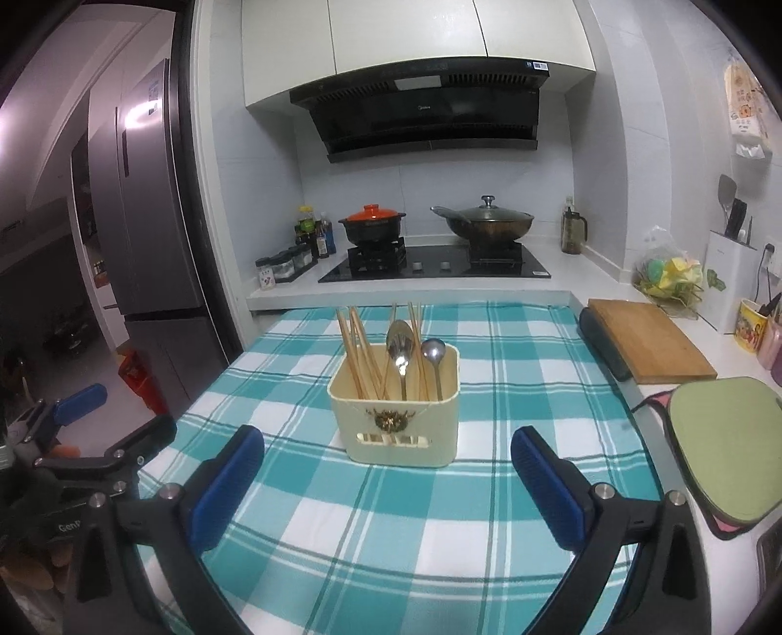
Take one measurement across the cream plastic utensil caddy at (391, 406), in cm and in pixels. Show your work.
Physical size ~ 15.2 cm
Opposite edges: (331, 407), (458, 405)
Size in pixels = sqrt((458 - 331)**2 + (407 - 405)**2) = 127 px
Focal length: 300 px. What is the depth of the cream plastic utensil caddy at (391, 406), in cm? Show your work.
Distance from the camera = focal length * physical size / size in pixels = 300 * 15.2 / 127 = 35.9 cm
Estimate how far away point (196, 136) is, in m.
0.633
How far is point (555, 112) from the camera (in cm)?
86.4
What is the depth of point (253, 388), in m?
0.588
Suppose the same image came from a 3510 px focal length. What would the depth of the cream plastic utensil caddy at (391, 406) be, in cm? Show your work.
Distance from the camera = focal length * physical size / size in pixels = 3510 * 15.2 / 127 = 420.1 cm
